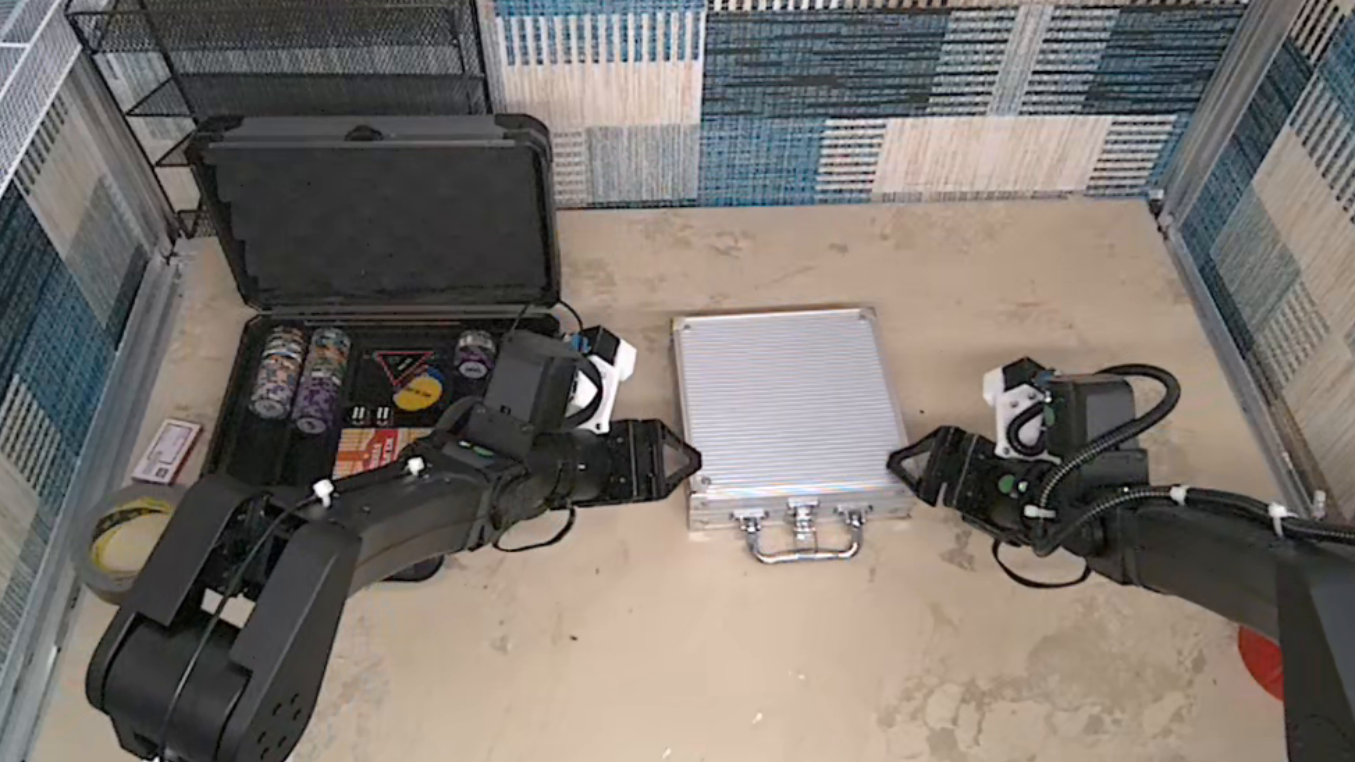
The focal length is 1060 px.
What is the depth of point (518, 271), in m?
1.054
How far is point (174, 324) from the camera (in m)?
1.154
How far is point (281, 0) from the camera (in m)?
1.053
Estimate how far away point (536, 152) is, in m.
0.931
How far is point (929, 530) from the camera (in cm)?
97.2
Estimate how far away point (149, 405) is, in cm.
108.7
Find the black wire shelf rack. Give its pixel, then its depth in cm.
(182, 32), 107.6 cm
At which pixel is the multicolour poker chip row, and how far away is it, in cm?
(299, 369), 105.3 cm
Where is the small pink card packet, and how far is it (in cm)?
(170, 445), 103.2 cm
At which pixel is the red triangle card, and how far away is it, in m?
(399, 365), 1.075 m
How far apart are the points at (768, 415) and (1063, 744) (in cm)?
36.3
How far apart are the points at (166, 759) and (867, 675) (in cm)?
57.4
